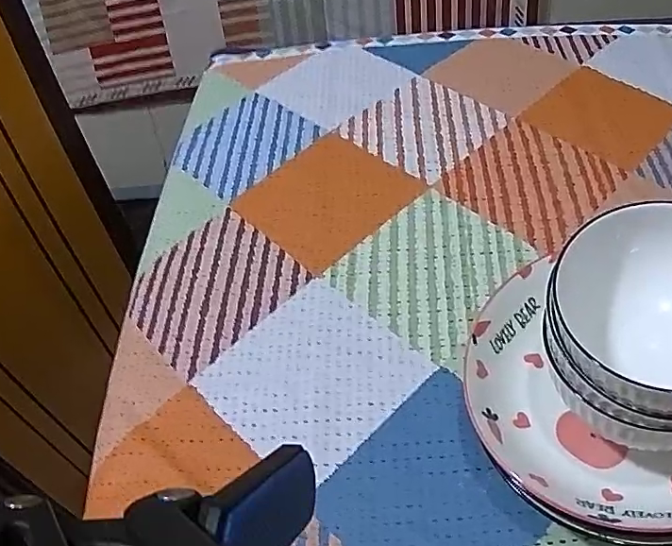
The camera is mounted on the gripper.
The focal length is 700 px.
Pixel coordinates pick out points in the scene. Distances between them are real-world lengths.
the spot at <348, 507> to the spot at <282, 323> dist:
15.1 centimeters
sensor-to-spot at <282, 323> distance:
49.5 centimeters
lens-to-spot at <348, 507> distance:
38.9 centimeters
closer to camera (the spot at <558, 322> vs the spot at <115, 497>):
The spot at <558, 322>
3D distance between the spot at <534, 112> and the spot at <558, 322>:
36.9 centimeters
